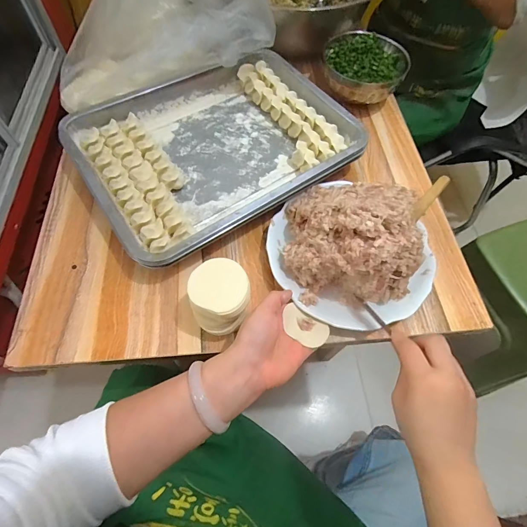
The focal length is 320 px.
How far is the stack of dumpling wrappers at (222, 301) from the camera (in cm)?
37.5
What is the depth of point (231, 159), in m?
0.471
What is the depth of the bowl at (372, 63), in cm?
59.0
